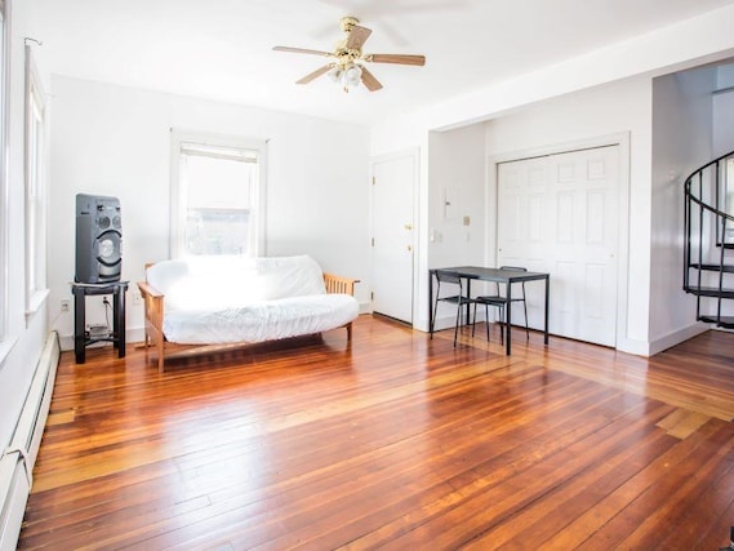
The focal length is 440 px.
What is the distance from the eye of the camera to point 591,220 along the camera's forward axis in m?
4.40

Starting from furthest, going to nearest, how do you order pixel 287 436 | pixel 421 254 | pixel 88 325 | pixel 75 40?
pixel 421 254, pixel 88 325, pixel 75 40, pixel 287 436

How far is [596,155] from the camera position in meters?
4.32

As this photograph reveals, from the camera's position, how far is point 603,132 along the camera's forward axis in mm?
4202

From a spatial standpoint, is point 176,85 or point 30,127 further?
point 176,85

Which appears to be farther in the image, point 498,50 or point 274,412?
point 498,50

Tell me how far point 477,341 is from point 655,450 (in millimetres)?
2293

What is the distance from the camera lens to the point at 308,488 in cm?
186

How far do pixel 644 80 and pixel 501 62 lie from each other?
4.77 ft

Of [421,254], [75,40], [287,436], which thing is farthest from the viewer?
[421,254]

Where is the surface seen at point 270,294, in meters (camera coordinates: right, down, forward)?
(-0.99, 0.20, 4.41)

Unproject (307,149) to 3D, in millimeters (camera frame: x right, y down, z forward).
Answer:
(-705, -1497, 5139)

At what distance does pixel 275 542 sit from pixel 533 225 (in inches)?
170

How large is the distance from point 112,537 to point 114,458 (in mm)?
616

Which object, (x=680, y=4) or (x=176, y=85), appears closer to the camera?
(x=680, y=4)

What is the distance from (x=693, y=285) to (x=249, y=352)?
4596 mm

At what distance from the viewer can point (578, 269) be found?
14.8ft

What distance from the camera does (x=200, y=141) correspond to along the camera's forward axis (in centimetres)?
442

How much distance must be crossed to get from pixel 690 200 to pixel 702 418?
2691 mm

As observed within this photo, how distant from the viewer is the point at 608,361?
3786 mm

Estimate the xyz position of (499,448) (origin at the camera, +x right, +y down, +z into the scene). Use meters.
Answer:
(0.68, 0.88, 2.24)

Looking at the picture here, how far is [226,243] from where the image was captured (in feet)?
15.3

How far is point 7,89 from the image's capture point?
1.64 m
